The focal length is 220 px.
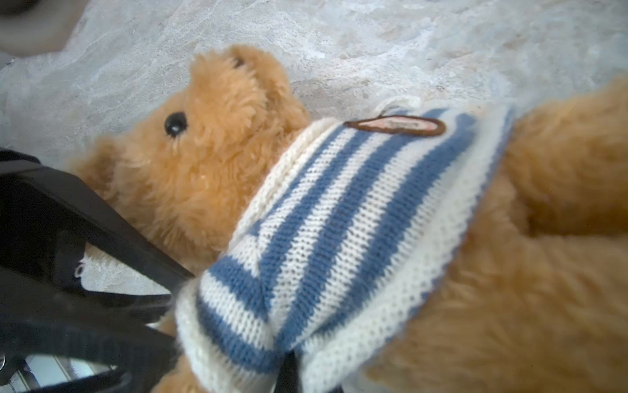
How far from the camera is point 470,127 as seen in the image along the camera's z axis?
6.8 centimetres

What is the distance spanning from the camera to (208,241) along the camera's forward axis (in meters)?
0.086

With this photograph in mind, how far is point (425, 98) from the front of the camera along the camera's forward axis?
0.181m

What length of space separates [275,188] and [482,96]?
0.642ft

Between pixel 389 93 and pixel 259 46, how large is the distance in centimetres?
14.2

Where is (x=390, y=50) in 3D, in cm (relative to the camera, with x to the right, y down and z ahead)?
(7.9, -13.5, 19.9)

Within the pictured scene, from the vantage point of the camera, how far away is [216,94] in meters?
0.097

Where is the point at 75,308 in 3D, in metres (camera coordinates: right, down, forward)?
(-0.062, 0.025, 0.060)

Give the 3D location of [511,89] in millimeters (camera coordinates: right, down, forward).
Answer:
(160, -88, 170)

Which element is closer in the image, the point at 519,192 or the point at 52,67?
the point at 519,192

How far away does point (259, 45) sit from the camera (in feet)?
0.753

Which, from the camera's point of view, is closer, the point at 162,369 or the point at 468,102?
the point at 162,369

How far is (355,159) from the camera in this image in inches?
2.57

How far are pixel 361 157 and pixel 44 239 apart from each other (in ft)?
0.400

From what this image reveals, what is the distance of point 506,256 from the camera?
2.19 inches

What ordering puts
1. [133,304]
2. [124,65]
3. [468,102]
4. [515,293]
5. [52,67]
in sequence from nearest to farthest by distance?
[515,293] → [133,304] → [468,102] → [124,65] → [52,67]

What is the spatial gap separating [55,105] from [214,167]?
0.341 metres

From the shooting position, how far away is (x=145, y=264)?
3.65 inches

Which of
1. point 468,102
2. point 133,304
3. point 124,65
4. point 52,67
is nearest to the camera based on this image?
point 133,304

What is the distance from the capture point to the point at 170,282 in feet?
0.316

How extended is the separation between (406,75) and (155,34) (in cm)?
29.0

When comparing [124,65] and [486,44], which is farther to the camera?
[124,65]

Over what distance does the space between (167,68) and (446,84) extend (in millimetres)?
282
